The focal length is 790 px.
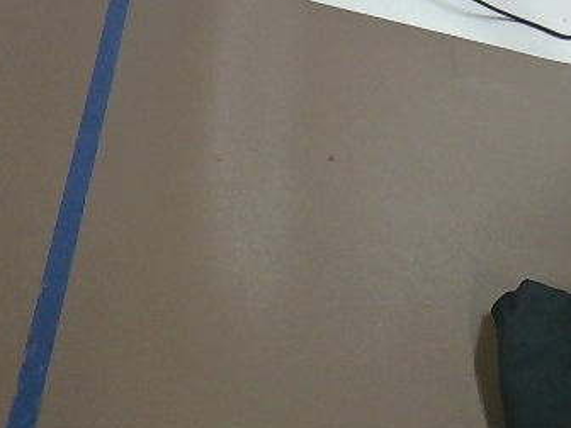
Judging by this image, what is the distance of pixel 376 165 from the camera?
0.419 m

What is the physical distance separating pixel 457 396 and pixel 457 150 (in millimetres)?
146

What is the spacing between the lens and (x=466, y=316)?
384 millimetres

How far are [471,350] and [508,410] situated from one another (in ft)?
0.108

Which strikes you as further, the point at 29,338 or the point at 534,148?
the point at 534,148

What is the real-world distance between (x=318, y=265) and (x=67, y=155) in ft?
0.416

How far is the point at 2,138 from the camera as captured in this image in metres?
0.373

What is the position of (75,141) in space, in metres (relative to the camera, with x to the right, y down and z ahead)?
(-0.097, -0.034, 0.382)

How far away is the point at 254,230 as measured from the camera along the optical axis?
0.380 meters

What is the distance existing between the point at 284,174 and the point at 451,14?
1.120 feet

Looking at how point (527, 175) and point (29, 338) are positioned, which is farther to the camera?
point (527, 175)

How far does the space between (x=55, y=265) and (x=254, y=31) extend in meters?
0.179

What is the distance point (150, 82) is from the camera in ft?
1.348

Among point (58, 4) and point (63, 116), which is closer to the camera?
point (63, 116)

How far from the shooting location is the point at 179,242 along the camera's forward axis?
367 millimetres

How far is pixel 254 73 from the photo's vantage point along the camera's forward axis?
17.01 inches

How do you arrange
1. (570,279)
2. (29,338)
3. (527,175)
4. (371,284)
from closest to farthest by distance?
(29,338) → (371,284) → (570,279) → (527,175)

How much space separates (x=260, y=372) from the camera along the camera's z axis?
1.125 feet

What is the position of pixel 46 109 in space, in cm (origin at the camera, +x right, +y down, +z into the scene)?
(-11.2, -5.0, 38.7)

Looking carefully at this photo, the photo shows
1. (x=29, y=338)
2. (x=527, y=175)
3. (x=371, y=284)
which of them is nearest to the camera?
(x=29, y=338)

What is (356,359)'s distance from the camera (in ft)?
1.171

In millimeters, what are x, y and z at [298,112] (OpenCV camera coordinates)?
(7, -54, 426)

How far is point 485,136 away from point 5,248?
0.860ft
